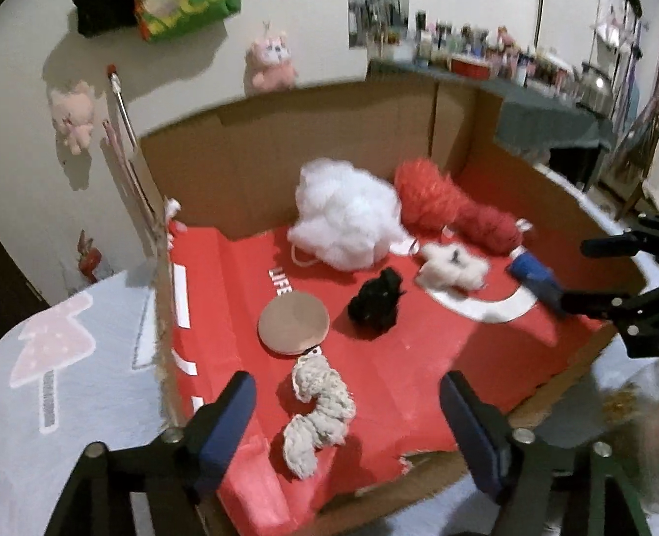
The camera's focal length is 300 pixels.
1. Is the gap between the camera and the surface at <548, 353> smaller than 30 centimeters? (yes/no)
yes
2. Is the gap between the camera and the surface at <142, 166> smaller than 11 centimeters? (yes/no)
no
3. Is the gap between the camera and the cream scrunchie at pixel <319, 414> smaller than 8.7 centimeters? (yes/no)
no
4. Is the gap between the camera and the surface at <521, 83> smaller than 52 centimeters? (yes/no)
no
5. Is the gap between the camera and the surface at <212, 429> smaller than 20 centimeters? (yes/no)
yes
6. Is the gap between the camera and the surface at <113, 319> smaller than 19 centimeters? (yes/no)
no
